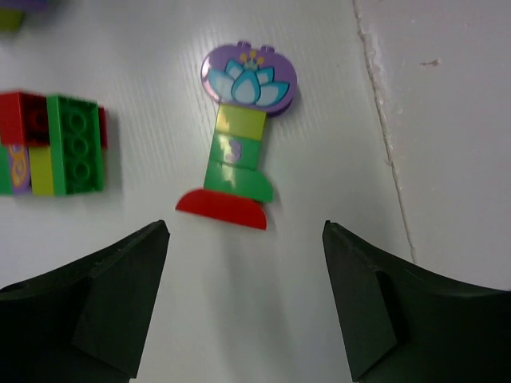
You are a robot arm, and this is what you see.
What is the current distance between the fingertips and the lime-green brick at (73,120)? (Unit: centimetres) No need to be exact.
14 cm
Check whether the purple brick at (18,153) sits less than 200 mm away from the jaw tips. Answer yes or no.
Yes
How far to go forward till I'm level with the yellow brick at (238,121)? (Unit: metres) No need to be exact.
0.08 m
